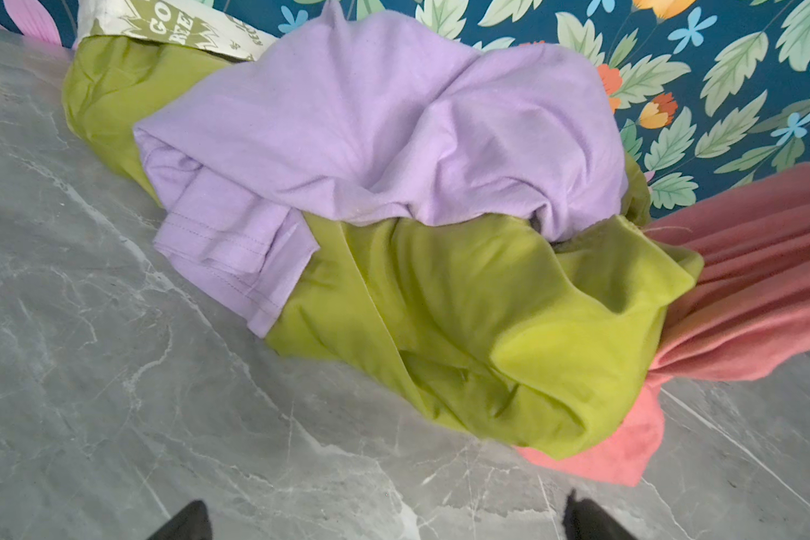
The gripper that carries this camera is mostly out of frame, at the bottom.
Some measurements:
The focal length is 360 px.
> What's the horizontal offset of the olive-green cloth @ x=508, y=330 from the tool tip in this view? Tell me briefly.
Approximately 5.7 cm right.
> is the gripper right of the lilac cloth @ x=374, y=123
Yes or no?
yes
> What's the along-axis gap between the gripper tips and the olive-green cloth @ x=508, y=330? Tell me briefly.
About 9.5 cm, forward only.
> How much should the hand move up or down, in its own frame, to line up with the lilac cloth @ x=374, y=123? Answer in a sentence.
You need 8.4 cm up.
